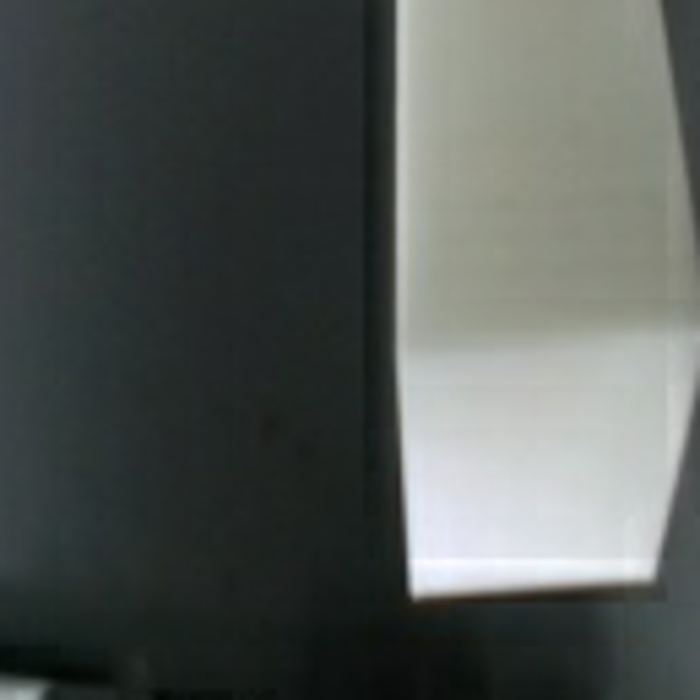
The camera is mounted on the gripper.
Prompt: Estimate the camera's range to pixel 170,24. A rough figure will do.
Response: Roughly 258 mm from the viewpoint.

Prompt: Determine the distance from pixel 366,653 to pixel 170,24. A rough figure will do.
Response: Around 212 mm, point to point.

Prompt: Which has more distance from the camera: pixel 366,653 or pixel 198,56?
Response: Looks like pixel 366,653.

